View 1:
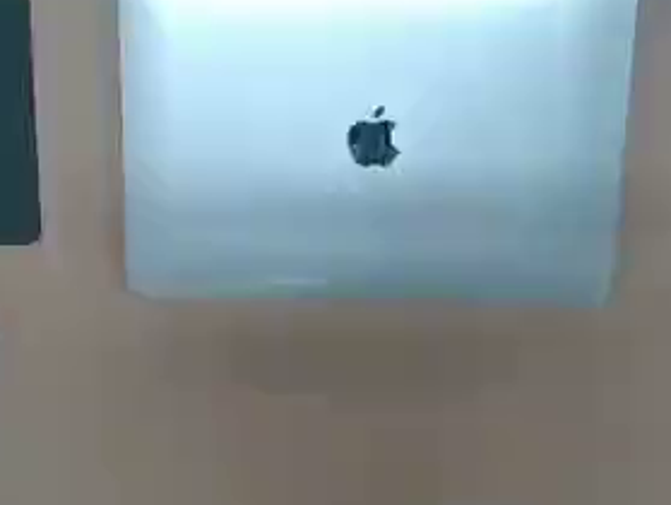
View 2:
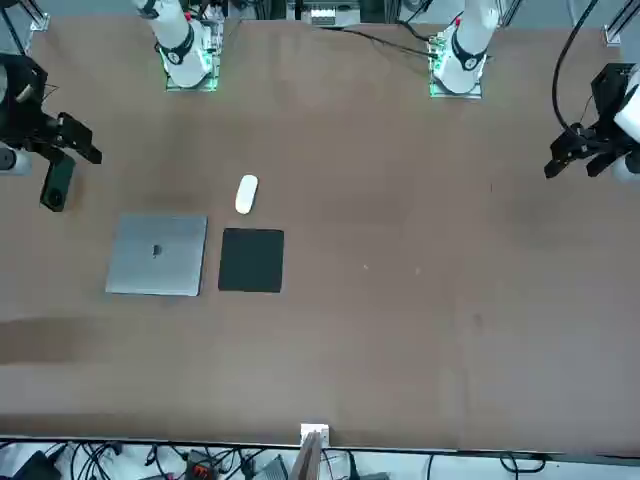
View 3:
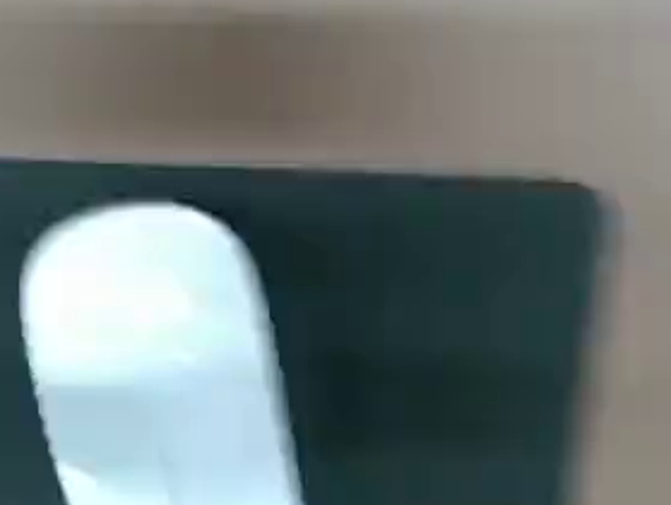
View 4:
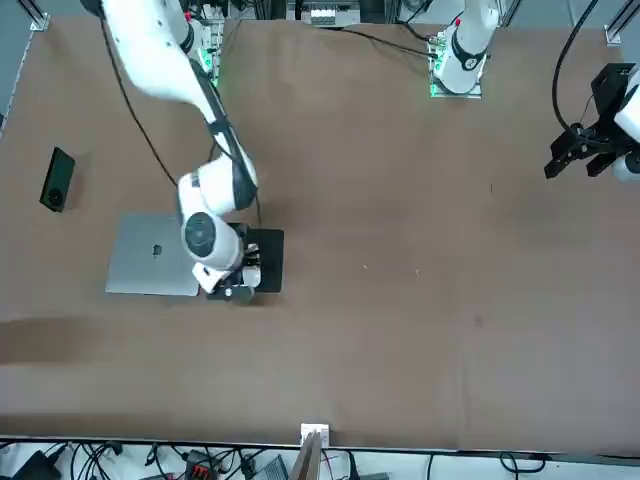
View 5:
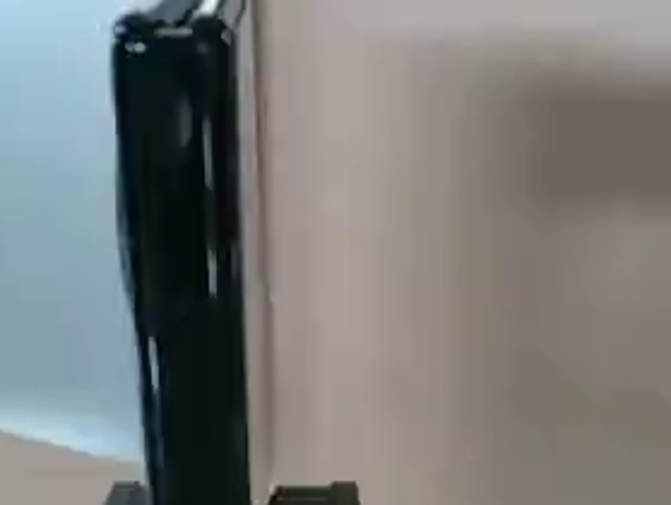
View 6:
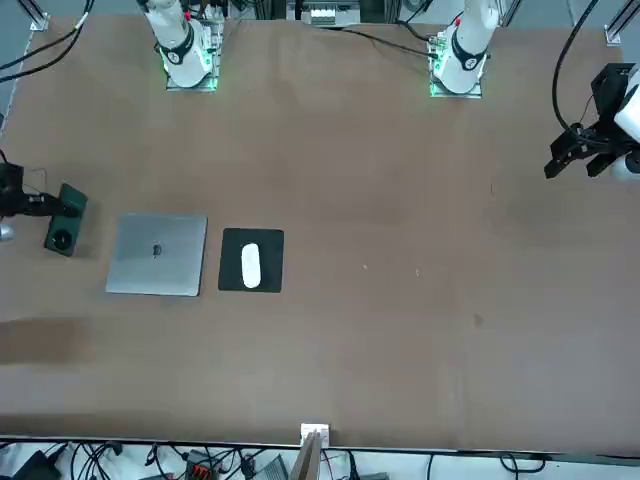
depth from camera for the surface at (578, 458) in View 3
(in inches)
10.1
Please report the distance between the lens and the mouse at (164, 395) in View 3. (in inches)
8.7
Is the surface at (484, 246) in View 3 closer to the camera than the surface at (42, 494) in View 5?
yes
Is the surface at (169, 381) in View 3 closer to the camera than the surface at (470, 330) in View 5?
yes
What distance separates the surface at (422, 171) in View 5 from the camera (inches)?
9.9
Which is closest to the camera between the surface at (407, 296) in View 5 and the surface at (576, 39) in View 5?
surface at (576, 39) in View 5
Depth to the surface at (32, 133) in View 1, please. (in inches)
22.7
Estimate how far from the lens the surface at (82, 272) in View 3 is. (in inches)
8.4
